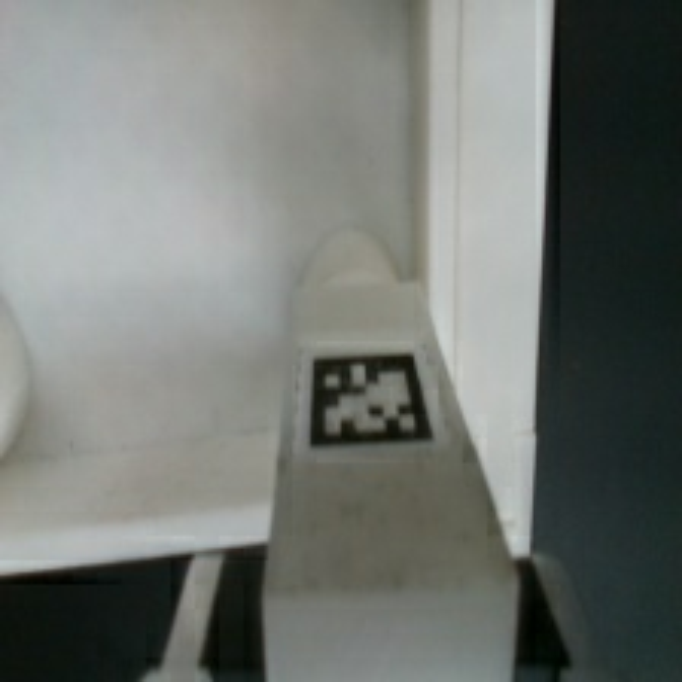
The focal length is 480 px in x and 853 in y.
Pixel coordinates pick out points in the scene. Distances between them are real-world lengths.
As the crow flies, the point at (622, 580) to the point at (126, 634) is 17.5 cm.
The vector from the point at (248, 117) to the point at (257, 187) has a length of 1.1 cm.
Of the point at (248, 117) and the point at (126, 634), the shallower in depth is the point at (248, 117).
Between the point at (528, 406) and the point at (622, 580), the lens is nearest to the point at (528, 406).
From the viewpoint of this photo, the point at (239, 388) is 15.0 cm away.
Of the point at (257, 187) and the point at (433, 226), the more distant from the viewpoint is the point at (257, 187).
